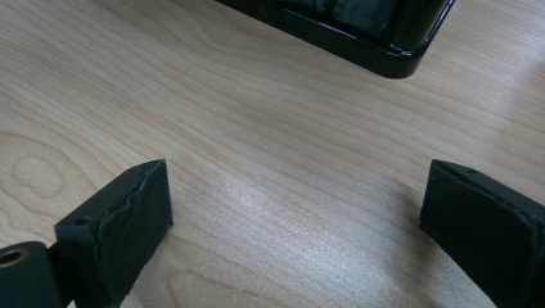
What's the z-distance of the spot at (x=543, y=82) from the camera? Answer in cm. Reply in plain English.
12.5 cm or so.
is the spot at (x=287, y=60) further away than 8 cm from cam
yes
Find the depth of the spot at (x=264, y=265). Answer in cm. Reply in plain English.
It's about 9.0 cm away.
How far off is the spot at (x=271, y=81) from whoever took this picture? Answer in cm. Reply in plain English.
Estimated at 12.7 cm.
Please verify whether the lens is less than 30 cm from the spot at (x=201, y=77).
yes
The spot at (x=57, y=145) or the spot at (x=95, y=231): which one is farther away from the camera? Reply in plain English.
It would be the spot at (x=57, y=145).
